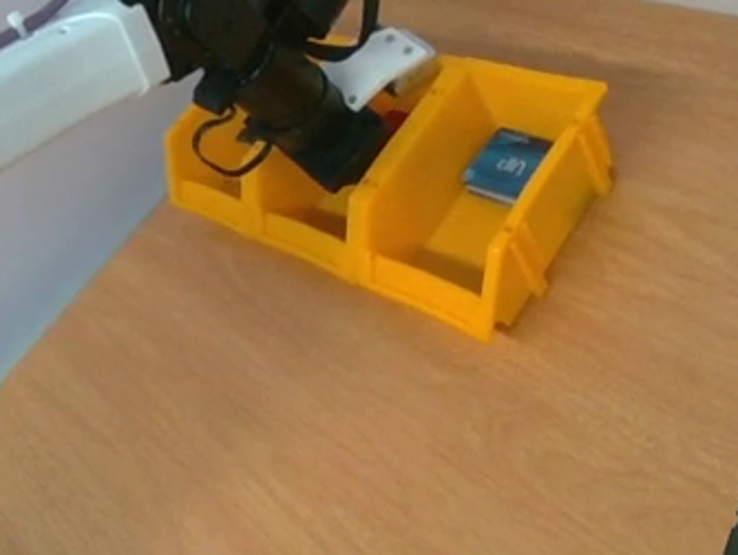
[INFO] the surface at x=325, y=341 observed depth: 0.653 m
[INFO] the surface at x=215, y=222 z distance from camera: 0.747 m
[INFO] the surface at x=100, y=54 z distance from camera: 0.461 m
[INFO] point-to-point distance the surface at x=507, y=226–the surface at x=637, y=166: 0.140 m
